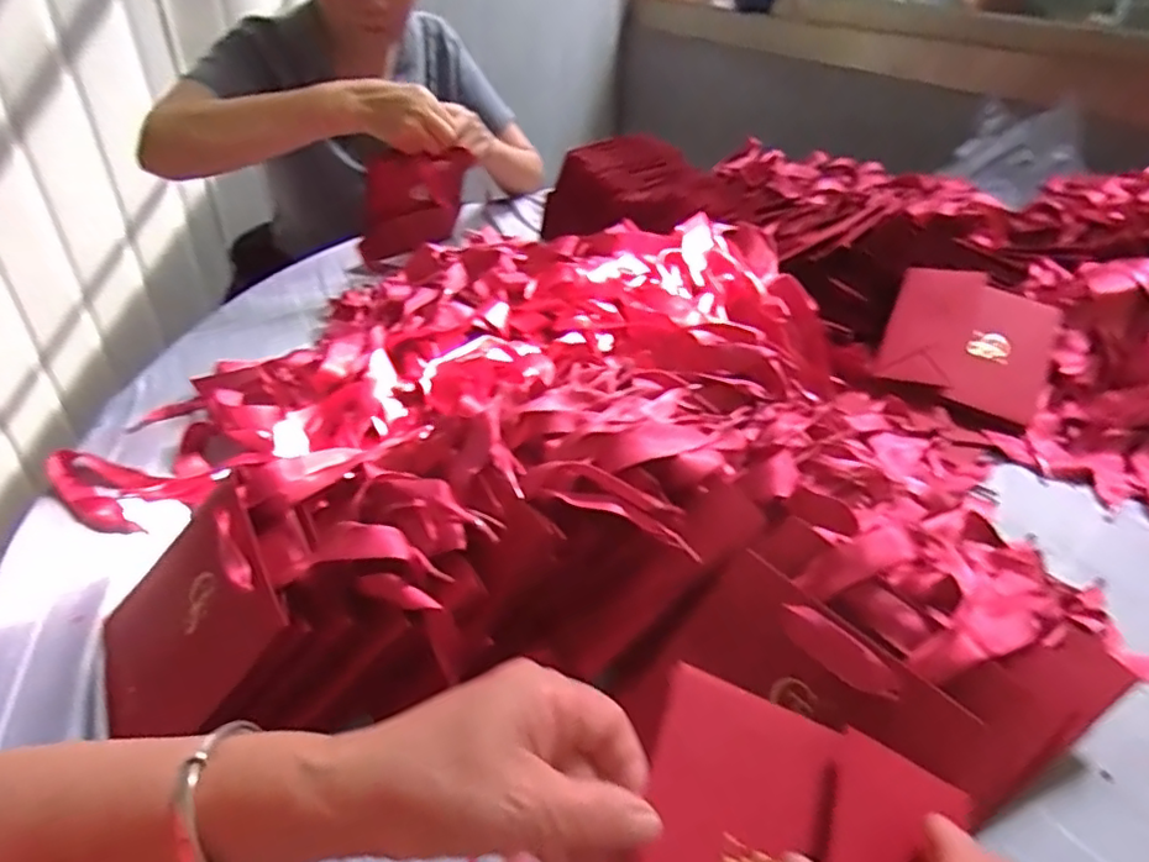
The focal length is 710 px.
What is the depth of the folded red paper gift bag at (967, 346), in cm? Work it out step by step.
Edge pixels: (890, 315), (1049, 369)
Physical size ≈ 15.8 cm
Apparent size = sqrt((1049 - 890)^2 + (369 - 315)^2) = 168 px
Distance from the camera = focal length * physical size / apparent size = 710 * 15.8 / 168 = 66.8 cm
